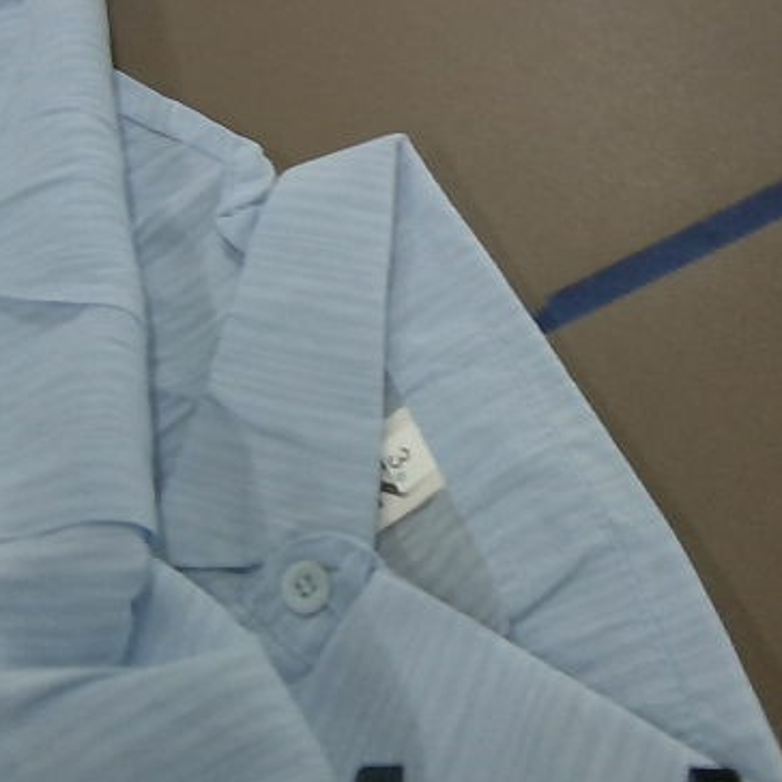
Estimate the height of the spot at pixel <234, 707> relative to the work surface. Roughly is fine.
33 mm
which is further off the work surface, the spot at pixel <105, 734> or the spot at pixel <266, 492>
the spot at pixel <105, 734>
